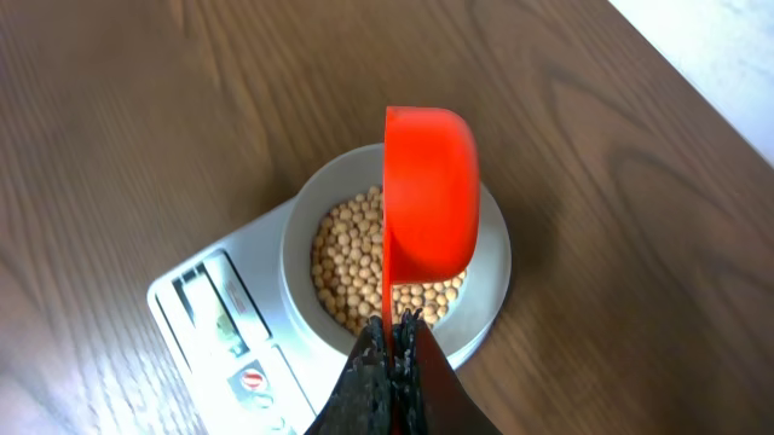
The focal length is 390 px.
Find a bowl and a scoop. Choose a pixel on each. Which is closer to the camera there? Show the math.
Bowl: at (351, 174), depth ≈ 22.8 cm
Scoop: at (431, 157), depth ≈ 10.1 cm
Depths: 10.1 < 22.8
Closer: scoop
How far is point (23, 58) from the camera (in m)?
0.322
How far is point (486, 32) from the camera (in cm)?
35.1
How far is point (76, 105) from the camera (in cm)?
31.2
